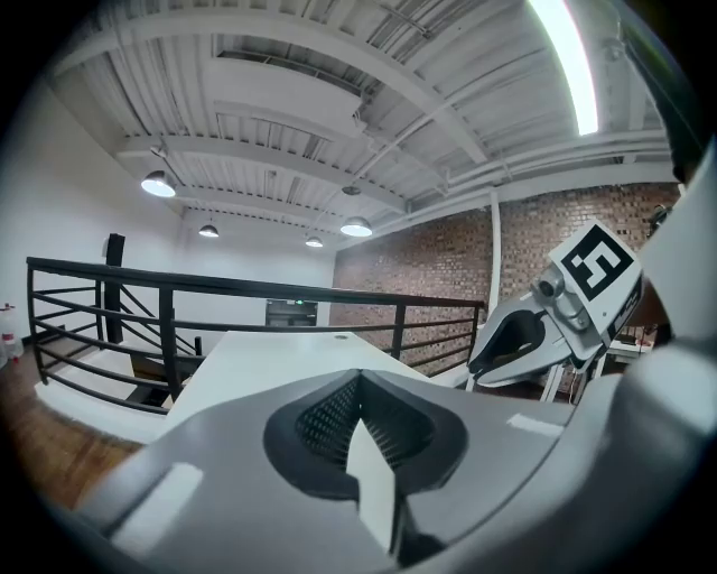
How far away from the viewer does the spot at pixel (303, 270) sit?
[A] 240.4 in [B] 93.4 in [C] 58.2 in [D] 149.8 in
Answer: [A]
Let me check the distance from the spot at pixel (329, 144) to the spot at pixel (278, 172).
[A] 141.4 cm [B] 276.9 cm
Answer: [A]
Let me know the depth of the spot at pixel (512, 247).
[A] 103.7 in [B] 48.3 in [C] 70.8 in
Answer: [C]
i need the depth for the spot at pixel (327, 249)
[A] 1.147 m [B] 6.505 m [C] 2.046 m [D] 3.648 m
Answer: [B]
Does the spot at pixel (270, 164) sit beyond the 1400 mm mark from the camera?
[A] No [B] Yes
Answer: [B]
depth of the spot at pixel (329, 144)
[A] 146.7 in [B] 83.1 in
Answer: [B]
